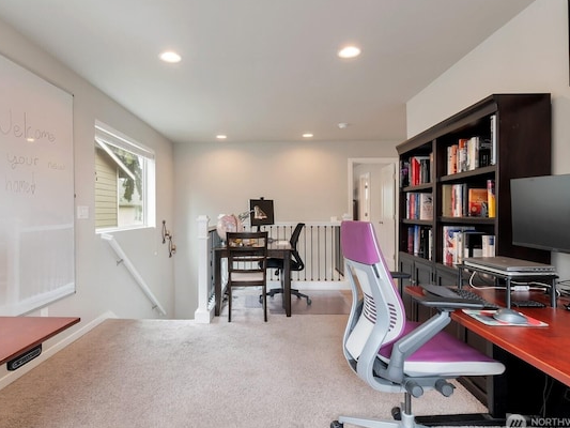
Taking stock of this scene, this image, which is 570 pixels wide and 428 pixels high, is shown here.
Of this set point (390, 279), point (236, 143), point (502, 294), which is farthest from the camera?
point (236, 143)

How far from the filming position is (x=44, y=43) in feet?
7.21

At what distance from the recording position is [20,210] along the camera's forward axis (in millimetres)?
2106

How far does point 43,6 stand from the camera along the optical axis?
5.88 ft

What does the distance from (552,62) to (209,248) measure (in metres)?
3.18

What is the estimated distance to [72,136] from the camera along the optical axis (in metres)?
2.69

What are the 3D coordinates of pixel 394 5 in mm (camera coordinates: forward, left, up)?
(1917, -644, 1242)

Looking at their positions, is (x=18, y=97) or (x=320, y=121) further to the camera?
(x=320, y=121)

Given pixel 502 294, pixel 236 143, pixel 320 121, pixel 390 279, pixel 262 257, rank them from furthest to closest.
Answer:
1. pixel 236 143
2. pixel 320 121
3. pixel 262 257
4. pixel 502 294
5. pixel 390 279

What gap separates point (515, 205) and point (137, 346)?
9.67 feet

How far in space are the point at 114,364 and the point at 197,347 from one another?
2.16 ft

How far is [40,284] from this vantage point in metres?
2.27

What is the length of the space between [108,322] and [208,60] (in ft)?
9.10

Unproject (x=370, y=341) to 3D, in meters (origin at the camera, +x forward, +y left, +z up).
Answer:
(1.37, -0.36, -0.54)

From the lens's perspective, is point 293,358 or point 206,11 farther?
point 293,358

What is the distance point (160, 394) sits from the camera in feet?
6.53

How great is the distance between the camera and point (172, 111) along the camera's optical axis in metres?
3.80

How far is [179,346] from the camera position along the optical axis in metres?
2.72

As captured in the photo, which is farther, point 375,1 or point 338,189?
point 338,189

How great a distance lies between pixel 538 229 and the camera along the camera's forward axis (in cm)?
165

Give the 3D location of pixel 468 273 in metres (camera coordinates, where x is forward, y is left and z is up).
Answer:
(2.15, -1.19, -0.39)

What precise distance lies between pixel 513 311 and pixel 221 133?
14.5 feet

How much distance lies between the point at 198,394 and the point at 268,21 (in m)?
2.46
